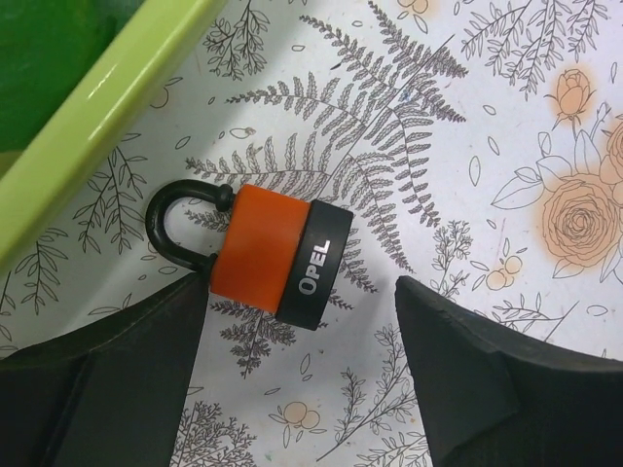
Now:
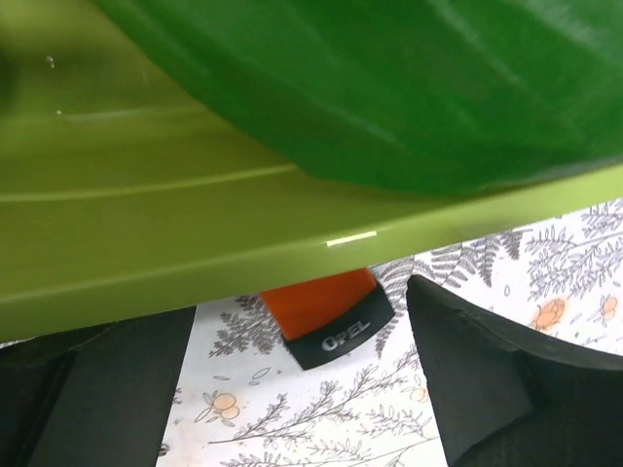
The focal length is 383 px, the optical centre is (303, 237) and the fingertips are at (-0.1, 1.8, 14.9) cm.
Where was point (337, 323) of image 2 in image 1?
[299, 260]
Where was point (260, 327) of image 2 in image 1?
[264, 322]
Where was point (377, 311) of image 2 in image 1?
[327, 224]
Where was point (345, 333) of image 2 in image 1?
[311, 266]
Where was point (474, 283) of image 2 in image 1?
[442, 130]
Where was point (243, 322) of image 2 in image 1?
[246, 327]
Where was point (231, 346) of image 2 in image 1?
[254, 357]
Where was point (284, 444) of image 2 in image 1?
[395, 419]
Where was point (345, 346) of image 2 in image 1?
[322, 282]
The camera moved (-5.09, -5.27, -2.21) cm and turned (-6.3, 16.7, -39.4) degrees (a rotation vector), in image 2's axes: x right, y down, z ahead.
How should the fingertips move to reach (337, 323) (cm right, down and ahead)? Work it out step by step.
Match in image 1: (299, 260)
Lens distortion: small
Corrected for the turn = (299, 260) rotated by (6.3, -16.7, 39.4) degrees = (192, 174)
Disparity in y = 174 - 323 = -149 px
Pixels from centre = 174 - 237 = -63 px
Depth = (focal length * move down - pixels from centre * move ahead) / disparity = (383 * (-5.27) - (-63) * (-2.21)) / (-149) = (-2018.41 - 139.23) / (-149) = -2157.64 / (-149) = 14.5 cm
Right of the camera = (x - centre x) * depth / focal length = (337 - 303) * 14.5 / 383 = 1.3 cm
Down from the camera = (y - centre y) * depth / focal length = (323 - 237) * 14.5 / 383 = 3.3 cm
From the fingertips = (right, down, depth) - fingertips = (1.3, 3.3, 14.5) - (-0.1, 1.8, 14.9) = (1.4, 1.5, -0.4) cm
Between the fingers? yes
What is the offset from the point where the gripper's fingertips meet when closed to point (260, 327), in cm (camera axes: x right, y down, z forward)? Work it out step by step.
Match in image 1: (264, 322)
Lens distortion: small
Corrected for the turn = (264, 322) rotated by (6.3, -16.7, 39.4) degrees = (118, 201)
Disparity in x = 118 - 260 = -142 px
Pixels from centre = 118 - 303 = -185 px
Depth = (focal length * move right - pixels from centre * move ahead) / disparity = (383 * (-5.09) - (-185) * (-2.21)) / (-142) = (-1949.47 - 408.85) / (-142) = -2358.32 / (-142) = 16.6 cm
Right of the camera = (x - centre x) * depth / focal length = (260 - 303) * 16.6 / 383 = -1.9 cm
Down from the camera = (y - centre y) * depth / focal length = (327 - 237) * 16.6 / 383 = 3.9 cm
From the fingertips = (right, down, depth) - fingertips = (-1.9, 3.9, 16.6) - (-0.1, 1.8, 14.9) = (-1.8, 2.1, 1.7) cm
Between the fingers? no
